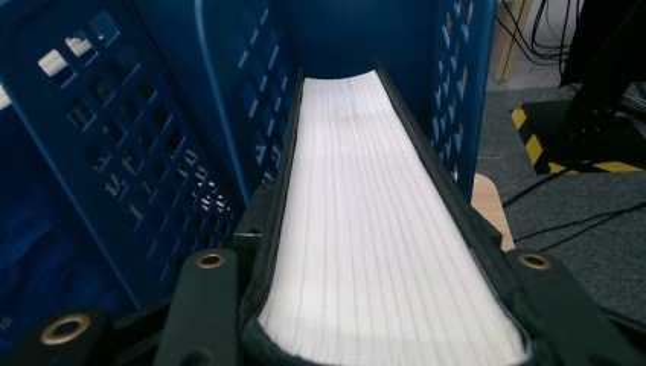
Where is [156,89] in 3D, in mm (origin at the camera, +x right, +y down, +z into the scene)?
(-99, -56, 197)

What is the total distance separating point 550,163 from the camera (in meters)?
1.09

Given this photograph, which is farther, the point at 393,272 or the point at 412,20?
the point at 412,20

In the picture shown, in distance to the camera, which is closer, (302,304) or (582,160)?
(302,304)

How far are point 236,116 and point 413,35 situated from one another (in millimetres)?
112

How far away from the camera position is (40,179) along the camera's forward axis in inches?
5.99

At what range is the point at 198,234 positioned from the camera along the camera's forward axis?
239 mm

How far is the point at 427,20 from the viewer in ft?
0.56

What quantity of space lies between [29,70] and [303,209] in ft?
0.42

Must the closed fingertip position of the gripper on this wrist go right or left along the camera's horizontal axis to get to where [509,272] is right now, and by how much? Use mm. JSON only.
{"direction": "right", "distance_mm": 26}

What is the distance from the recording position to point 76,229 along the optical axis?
17.5cm

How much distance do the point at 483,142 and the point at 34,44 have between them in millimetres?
1288

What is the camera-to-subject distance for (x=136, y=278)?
0.18 meters

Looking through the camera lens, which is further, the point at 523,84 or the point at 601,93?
the point at 523,84

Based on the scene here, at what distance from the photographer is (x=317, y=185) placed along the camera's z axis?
0.09 meters

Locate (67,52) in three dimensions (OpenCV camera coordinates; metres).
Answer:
(-0.110, -0.056, 0.142)

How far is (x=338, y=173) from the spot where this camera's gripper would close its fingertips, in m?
0.02

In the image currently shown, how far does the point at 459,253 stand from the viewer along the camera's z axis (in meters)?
0.07

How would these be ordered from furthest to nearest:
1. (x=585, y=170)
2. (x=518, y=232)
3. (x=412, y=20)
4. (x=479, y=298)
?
(x=585, y=170) → (x=518, y=232) → (x=412, y=20) → (x=479, y=298)

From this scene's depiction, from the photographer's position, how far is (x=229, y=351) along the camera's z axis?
0.05 meters

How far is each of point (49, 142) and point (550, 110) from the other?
147.2 cm

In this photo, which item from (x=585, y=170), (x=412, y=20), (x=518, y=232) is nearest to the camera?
(x=412, y=20)

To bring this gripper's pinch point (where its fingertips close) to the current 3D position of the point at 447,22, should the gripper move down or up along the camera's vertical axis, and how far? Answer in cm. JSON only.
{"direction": "up", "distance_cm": 7.7}

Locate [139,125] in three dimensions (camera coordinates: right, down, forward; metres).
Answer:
(-0.102, -0.032, 0.184)

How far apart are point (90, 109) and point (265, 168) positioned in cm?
9.0

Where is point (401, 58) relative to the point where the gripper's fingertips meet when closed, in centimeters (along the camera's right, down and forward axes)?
(3.6, -7.7, 7.4)

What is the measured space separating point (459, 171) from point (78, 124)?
166 millimetres
